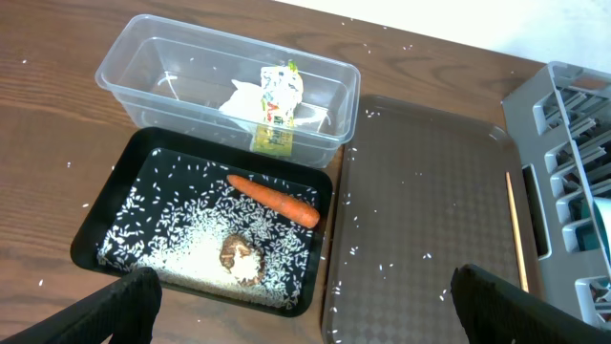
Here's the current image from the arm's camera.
lateral delta fingertips to the small orange carrot at pixel (x=298, y=210)

1.2 cm left

Going 20 cm along the direction the fingers point: short of the small orange carrot at pixel (x=298, y=210) still? True or false?

True

